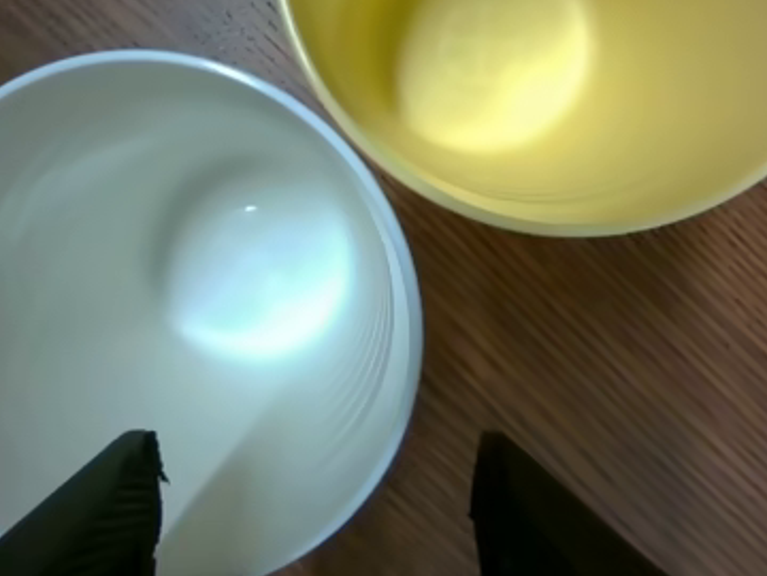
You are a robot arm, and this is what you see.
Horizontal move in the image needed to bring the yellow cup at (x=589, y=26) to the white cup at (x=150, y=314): left.
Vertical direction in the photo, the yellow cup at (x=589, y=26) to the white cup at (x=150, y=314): down.
